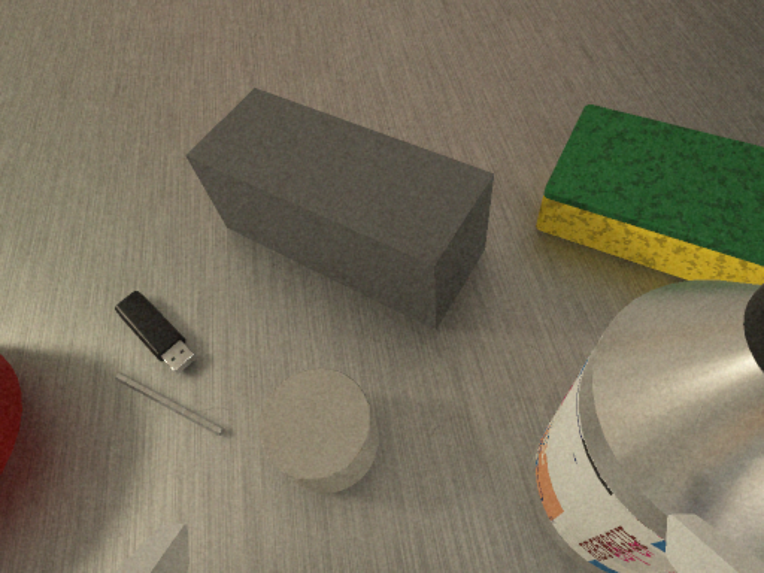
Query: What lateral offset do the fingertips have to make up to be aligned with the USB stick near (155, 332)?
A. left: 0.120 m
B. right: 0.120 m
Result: A
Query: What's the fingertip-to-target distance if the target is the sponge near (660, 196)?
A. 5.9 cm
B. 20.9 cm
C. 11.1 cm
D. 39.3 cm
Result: B
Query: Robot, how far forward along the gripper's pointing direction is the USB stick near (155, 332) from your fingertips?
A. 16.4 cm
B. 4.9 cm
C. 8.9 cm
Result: A
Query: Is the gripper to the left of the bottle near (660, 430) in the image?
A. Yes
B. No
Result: A
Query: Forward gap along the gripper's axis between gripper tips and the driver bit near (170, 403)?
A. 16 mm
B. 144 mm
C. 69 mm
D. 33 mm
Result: B
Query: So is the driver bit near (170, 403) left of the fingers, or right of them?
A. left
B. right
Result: A
